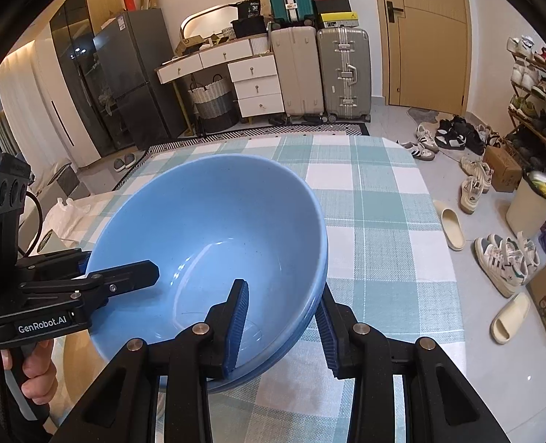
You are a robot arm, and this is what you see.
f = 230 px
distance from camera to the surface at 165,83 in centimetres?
148.4 cm
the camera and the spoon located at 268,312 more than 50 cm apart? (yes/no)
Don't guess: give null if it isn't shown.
null
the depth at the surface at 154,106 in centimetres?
163.0 cm
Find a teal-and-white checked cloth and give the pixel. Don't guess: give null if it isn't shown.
379,234
